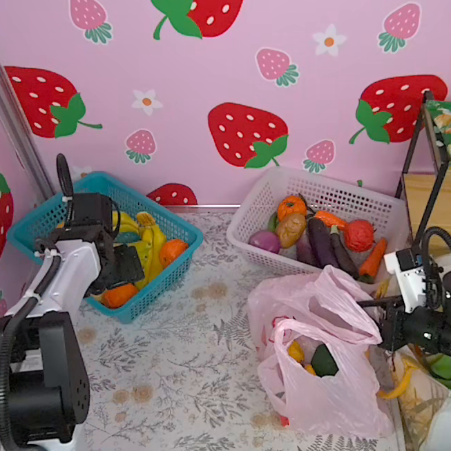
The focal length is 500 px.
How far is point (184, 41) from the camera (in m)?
0.96
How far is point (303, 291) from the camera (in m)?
0.76
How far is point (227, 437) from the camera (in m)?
0.89
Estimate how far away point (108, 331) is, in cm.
102.8
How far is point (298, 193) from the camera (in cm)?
119.6
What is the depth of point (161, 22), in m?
0.93
